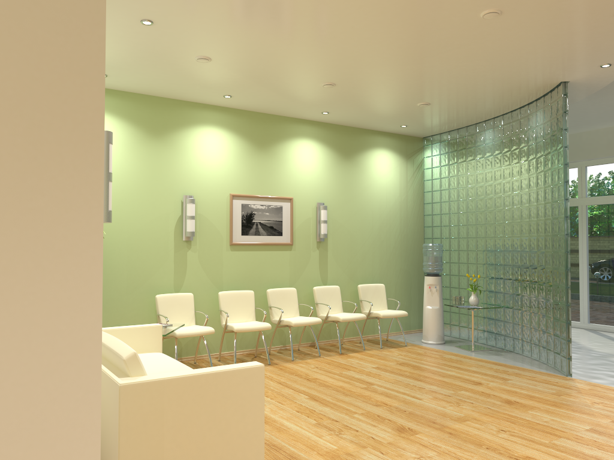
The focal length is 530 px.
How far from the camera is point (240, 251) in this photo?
7.25 metres

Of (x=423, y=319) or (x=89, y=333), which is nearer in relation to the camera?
(x=89, y=333)

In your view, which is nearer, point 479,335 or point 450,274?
point 479,335

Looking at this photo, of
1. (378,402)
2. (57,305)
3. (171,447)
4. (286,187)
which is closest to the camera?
(57,305)

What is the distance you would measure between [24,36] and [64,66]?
18 cm

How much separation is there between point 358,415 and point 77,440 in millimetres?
2824

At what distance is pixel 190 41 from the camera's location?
16.1 ft

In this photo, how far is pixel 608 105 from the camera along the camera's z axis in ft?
25.1

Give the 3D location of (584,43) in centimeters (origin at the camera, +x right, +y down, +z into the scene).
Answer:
(257, -173, 493)

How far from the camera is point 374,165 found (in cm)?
860

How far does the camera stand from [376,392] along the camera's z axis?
5.33m

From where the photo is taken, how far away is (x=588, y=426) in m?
4.34

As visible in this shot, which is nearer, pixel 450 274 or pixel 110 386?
pixel 110 386

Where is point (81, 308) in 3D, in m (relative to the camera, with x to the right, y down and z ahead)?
(-0.98, 0.34, 2.30)

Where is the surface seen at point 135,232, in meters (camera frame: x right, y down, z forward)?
(-2.09, 0.03, 6.49)

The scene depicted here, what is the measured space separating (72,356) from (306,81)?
453 cm

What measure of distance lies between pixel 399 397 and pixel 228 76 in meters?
3.84

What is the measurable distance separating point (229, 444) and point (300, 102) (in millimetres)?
4851

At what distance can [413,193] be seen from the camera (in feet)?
29.7

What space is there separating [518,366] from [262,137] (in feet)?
14.7

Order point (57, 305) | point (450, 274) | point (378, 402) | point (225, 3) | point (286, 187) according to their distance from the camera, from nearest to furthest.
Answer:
1. point (57, 305)
2. point (225, 3)
3. point (378, 402)
4. point (286, 187)
5. point (450, 274)

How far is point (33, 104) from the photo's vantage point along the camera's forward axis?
2.22 m

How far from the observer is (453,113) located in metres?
7.53
